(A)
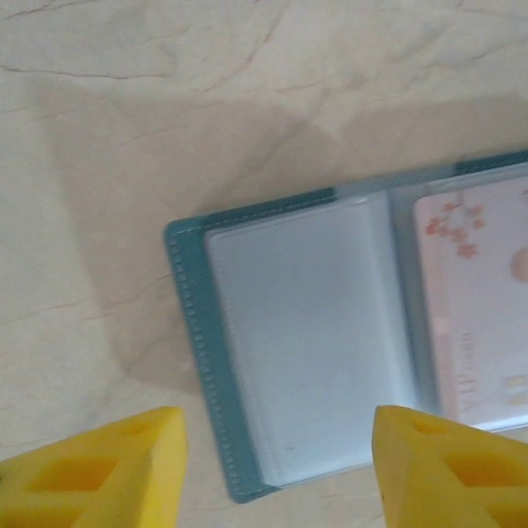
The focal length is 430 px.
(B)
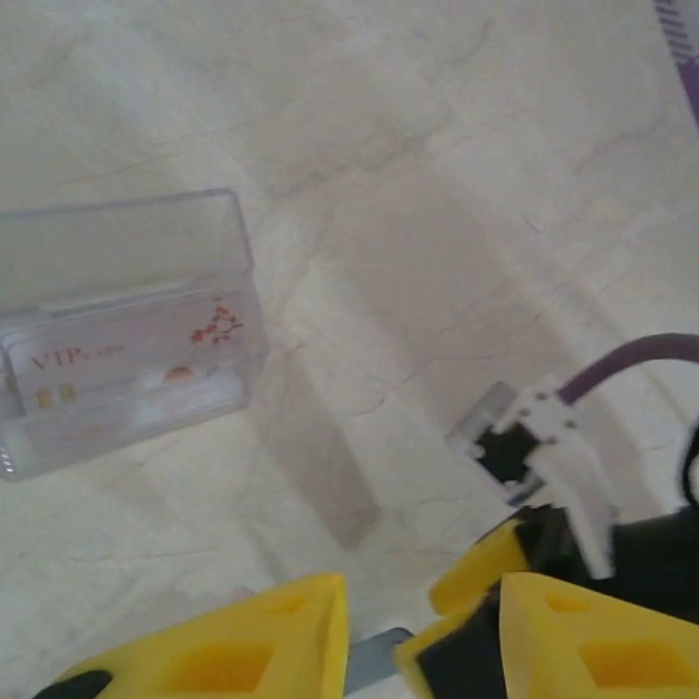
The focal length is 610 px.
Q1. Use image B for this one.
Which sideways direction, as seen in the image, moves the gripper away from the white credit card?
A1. Right.

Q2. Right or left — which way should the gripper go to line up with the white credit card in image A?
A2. Right.

